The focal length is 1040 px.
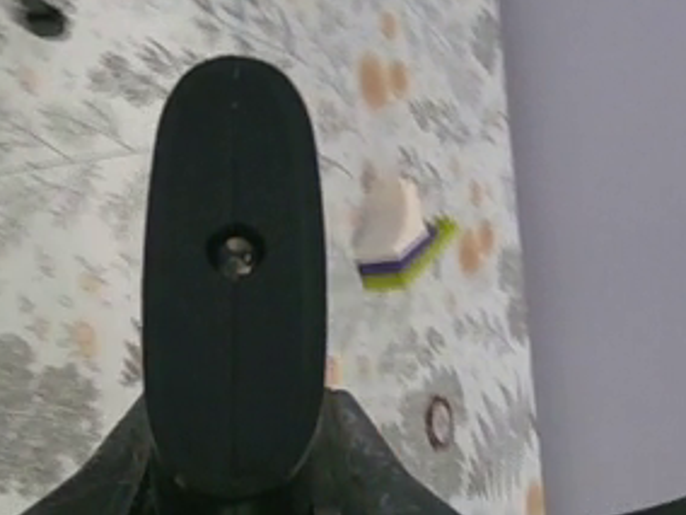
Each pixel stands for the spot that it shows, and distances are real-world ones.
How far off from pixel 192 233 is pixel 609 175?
870mm

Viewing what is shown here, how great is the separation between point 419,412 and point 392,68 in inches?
9.71

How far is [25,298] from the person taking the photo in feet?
1.45

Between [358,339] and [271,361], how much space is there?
0.60 meters

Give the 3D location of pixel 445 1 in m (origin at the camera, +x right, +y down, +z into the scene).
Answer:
(0.081, -0.206, 0.848)

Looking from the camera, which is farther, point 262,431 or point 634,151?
point 634,151

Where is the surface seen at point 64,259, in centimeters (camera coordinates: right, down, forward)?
(-12.7, 0.1, 46.5)

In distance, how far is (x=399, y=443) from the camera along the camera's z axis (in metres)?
0.72

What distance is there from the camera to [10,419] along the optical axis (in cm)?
42.9

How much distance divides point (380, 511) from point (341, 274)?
58.0 cm

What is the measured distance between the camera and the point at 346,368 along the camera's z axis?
2.191 feet

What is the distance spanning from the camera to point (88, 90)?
0.49 m

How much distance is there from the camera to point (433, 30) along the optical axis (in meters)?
0.82

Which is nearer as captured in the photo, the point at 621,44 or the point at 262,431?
the point at 262,431

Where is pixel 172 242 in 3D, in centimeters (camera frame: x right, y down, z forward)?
(-1.5, -0.1, 8.8)

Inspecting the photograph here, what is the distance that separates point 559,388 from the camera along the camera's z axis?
0.95 metres

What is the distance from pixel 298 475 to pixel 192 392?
0.01 m

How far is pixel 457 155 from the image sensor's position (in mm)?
842

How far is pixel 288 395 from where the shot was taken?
3.42 inches

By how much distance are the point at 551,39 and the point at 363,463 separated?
88.2 cm
